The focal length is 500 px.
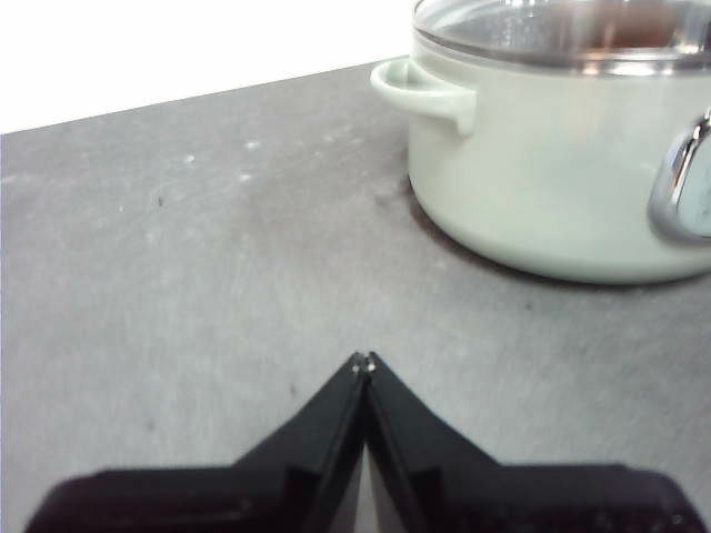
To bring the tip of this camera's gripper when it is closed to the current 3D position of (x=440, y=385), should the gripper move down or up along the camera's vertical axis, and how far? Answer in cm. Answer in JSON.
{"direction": "down", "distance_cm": 3.5}

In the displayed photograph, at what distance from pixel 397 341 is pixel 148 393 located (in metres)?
0.140

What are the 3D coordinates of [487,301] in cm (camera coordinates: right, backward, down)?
(7.5, -30.9, 2.1)

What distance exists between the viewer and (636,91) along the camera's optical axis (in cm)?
22.0

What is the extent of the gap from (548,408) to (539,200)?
0.347 ft

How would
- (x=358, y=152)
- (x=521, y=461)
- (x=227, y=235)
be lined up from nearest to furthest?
1. (x=521, y=461)
2. (x=227, y=235)
3. (x=358, y=152)

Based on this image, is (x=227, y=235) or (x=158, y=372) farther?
(x=227, y=235)

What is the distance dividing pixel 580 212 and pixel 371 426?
19.9 centimetres

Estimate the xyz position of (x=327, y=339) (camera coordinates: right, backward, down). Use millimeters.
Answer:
(-22, -296, 43)

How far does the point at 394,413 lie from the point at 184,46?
0.686 meters

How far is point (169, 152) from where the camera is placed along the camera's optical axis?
0.532 metres

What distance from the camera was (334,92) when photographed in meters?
0.628

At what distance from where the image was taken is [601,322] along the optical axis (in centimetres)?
28.6

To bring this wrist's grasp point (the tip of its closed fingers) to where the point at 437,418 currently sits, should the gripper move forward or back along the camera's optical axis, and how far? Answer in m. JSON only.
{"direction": "back", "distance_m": 0.039}

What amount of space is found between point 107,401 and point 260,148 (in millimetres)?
313

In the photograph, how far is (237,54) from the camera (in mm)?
681

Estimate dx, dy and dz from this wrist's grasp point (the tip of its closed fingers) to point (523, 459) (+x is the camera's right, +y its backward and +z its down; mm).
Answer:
(71, -93, 59)

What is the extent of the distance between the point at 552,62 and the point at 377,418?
0.198m

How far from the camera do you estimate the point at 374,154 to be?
480mm

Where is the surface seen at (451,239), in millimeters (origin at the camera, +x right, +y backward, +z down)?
(63, -363, -20)

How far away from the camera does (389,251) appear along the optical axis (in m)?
0.359

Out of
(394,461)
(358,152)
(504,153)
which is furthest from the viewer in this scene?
(358,152)

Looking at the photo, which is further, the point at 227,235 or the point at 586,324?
the point at 227,235

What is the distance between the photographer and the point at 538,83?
23.6 cm

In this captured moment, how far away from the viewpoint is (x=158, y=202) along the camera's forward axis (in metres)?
0.446

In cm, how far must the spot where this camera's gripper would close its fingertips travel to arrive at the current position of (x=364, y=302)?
18.6

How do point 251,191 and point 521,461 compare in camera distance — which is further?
point 251,191
